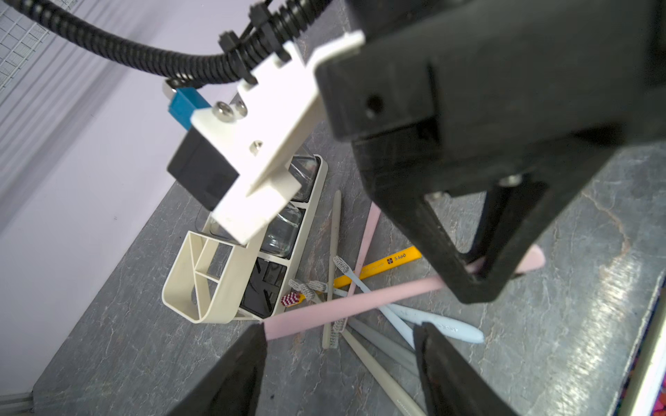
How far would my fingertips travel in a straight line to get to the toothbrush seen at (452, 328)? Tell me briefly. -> Around 7.0 inches, I'd say.
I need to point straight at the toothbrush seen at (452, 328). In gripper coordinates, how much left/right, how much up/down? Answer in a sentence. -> Move 4.3 inches to the right and 4.3 inches down.
